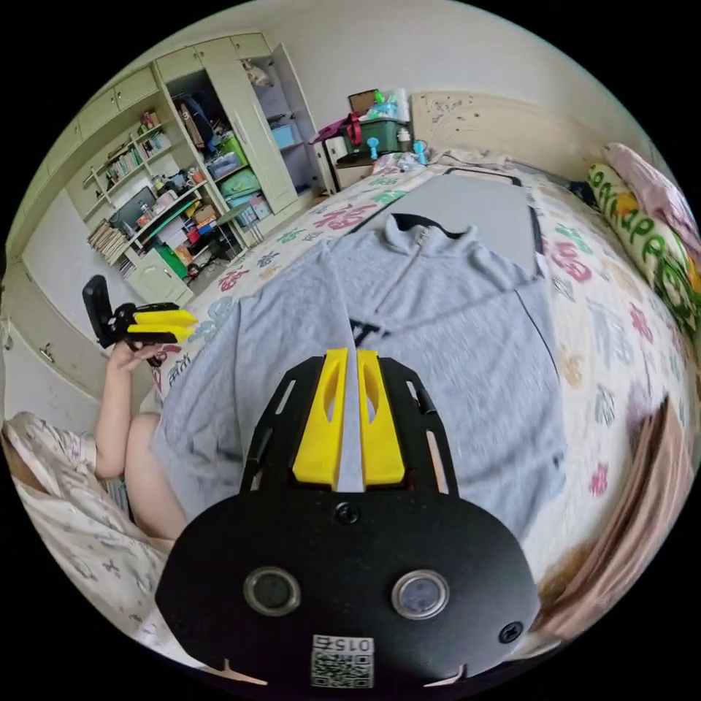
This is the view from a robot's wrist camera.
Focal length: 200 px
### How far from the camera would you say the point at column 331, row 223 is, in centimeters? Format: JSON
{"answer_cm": 63.3}

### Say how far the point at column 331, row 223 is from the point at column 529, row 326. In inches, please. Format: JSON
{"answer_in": 26.4}

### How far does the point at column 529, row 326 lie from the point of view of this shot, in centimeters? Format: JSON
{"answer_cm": 23.6}

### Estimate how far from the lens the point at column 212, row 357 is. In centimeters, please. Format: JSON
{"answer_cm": 39.3}

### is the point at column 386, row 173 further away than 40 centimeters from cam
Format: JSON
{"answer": true}

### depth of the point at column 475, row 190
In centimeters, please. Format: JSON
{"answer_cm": 57.6}

